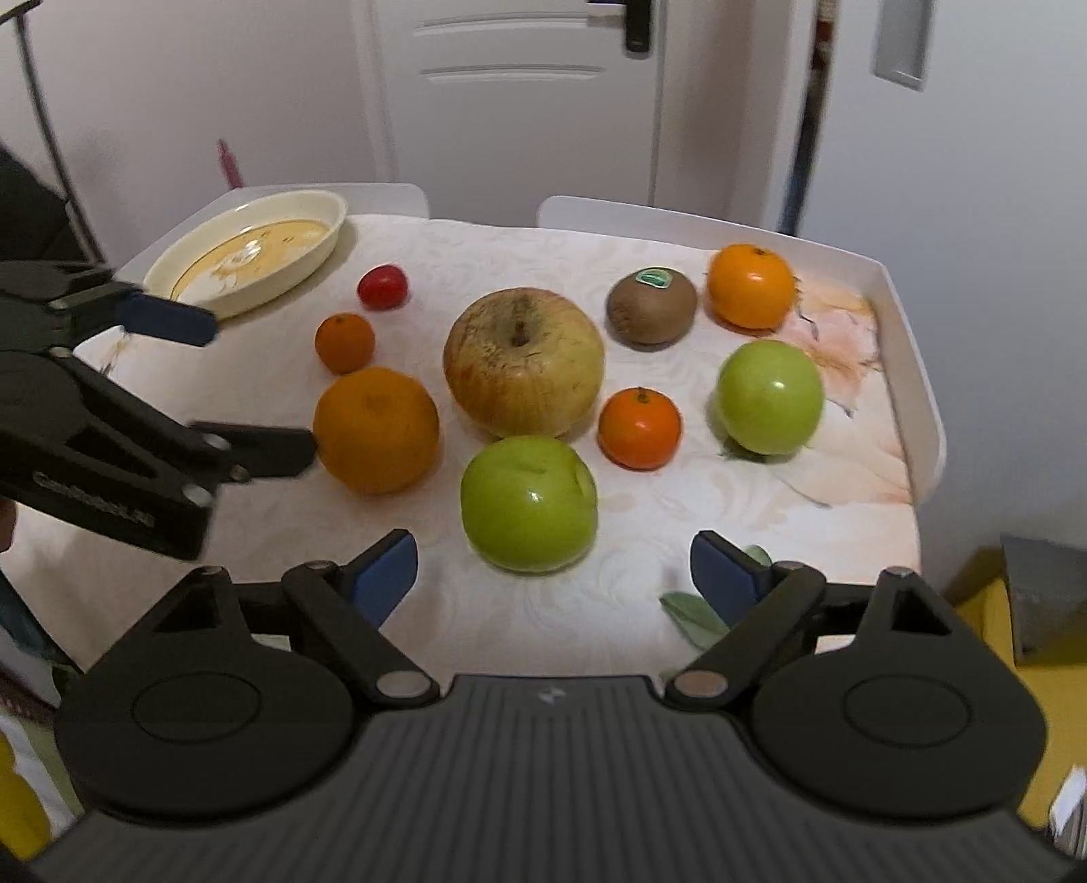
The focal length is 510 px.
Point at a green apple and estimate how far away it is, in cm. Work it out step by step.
Pixel: (526, 488)
Opposite edges: (461, 503), (596, 503)
Apparent span = 596 − 461 = 135 px
Actual span ≈ 4.9 cm
Depth = focal length × actual span ÷ apparent span = 510 × 4.9 ÷ 135 = 18.5 cm
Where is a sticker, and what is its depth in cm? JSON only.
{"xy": [654, 277], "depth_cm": 28.5}
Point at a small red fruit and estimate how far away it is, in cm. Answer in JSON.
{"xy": [382, 289], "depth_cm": 31.7}
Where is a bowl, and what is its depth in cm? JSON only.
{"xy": [299, 222], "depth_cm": 43.0}
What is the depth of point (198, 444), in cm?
11.4
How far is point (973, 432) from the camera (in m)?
0.454
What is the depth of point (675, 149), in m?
1.070
